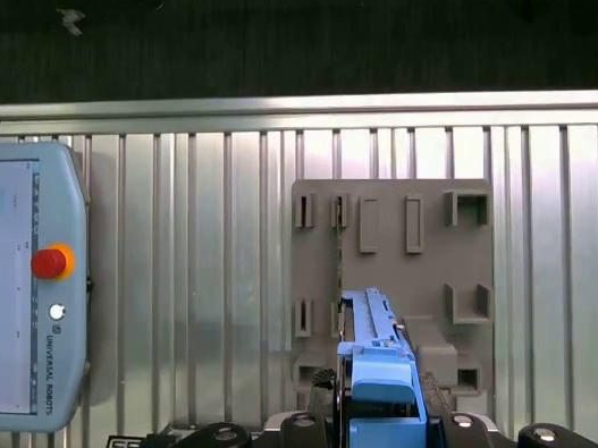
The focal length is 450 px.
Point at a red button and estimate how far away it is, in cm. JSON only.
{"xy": [49, 262], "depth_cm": 42.8}
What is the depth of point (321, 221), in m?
0.472
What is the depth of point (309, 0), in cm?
134.6
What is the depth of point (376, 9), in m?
1.334
